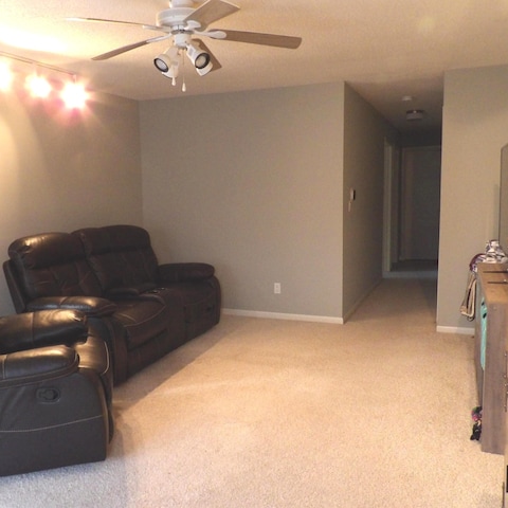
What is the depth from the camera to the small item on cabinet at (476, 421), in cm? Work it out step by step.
Edge pixels: (477, 405), (475, 441)
Real span across the view: about 18.6 cm
Span in pixels = sqrt((477 - 475)^2 + (441 - 405)^2) = 36 px
Focal length: about 530 px
Distance from the camera = focal length * real span / span in pixels = 530 * 18.6 / 36 = 273.8 cm
